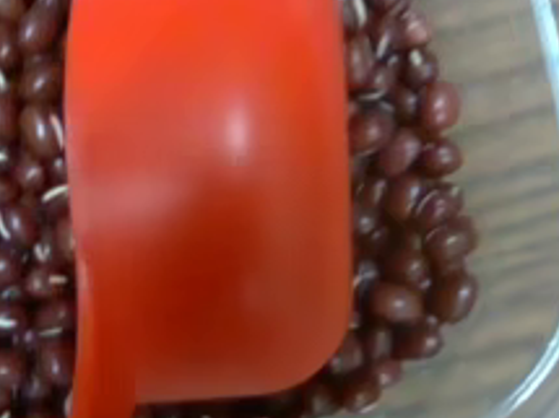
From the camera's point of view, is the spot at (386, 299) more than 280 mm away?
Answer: No
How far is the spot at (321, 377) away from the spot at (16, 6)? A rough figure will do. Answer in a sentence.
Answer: The spot at (321, 377) and the spot at (16, 6) are 76 mm apart.
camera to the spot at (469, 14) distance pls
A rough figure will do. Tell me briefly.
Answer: The depth at the spot at (469, 14) is 189 mm.
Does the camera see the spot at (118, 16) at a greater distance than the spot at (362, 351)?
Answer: No
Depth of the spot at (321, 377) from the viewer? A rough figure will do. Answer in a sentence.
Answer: The distance between the lens and the spot at (321, 377) is 141 mm.
